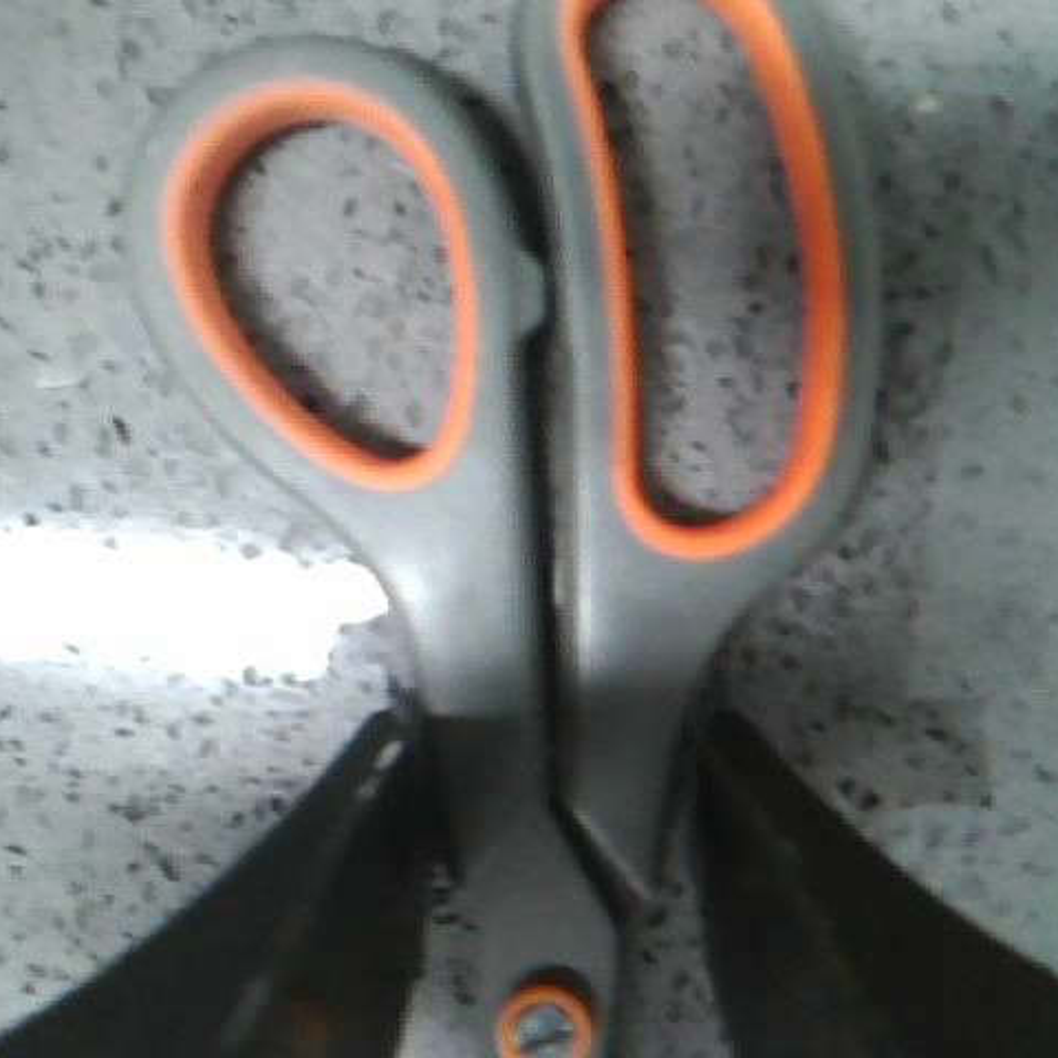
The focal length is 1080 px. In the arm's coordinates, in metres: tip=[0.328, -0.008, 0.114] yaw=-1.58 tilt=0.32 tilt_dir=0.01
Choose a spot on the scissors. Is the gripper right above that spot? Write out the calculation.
Scissors: pixel (567, 633)
Spot straight below the gripper: (569, 798)
Error right in the image: about 0.001 m
Error up in the image: about 0.019 m
Image right, in the arm's axes = (cos(yaw), sin(yaw)) = (cos(-1.58), sin(-1.58)) = (-0.009, -1.000)
Image up, in the arm's axes = (-sin(yaw), cos(yaw)) = (1.000, -0.009)
Move = error right * image right + error up * image up = 0.001 * (-0.009, -1.000) + 0.019 * (1.000, -0.009) = (0.019, -0.001) m
New position = tip + move = (0.328, -0.008) + (0.019, -0.001) = (0.347, -0.009) m
Length of the move = sqrt(0.019^2 + (-0.001)^2) = 0.019 m
Lined up (within 0.02 m)? 0.019 < 0.02, so yes
